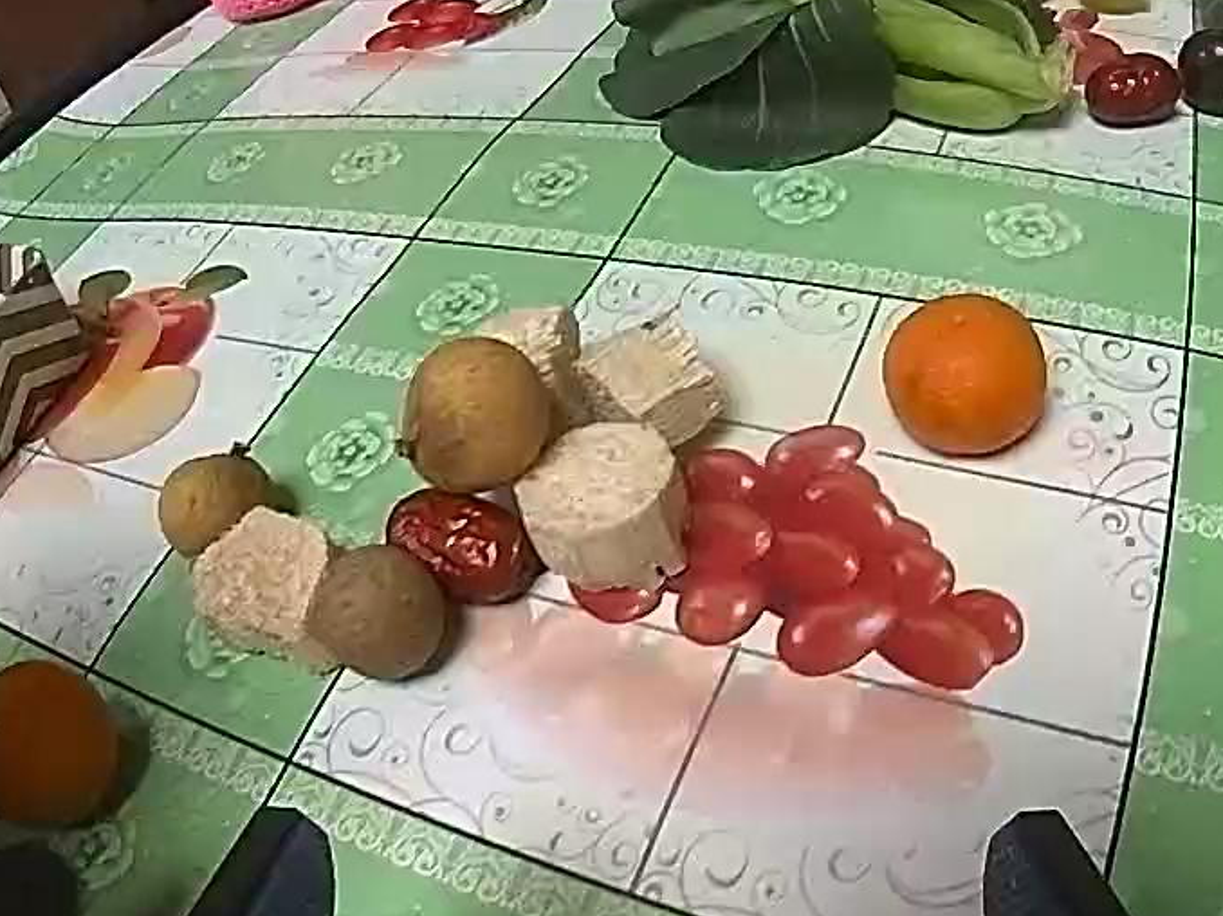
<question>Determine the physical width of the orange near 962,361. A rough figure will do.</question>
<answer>3 cm.</answer>
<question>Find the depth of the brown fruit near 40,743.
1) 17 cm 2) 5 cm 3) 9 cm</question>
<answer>1</answer>
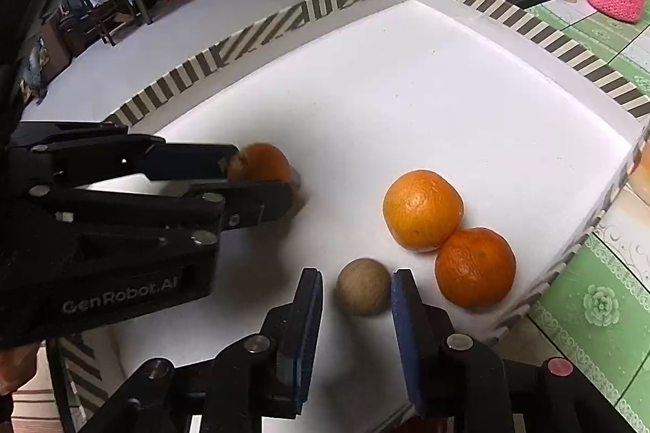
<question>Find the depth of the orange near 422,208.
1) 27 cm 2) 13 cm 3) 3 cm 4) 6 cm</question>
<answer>2</answer>
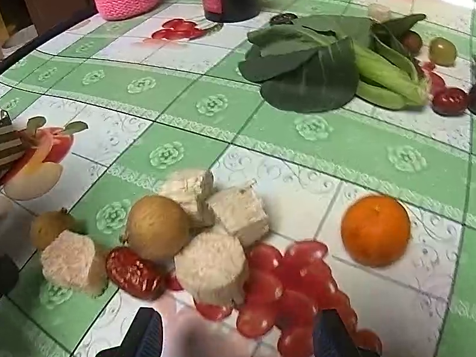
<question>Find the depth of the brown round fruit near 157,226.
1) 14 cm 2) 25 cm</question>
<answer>1</answer>
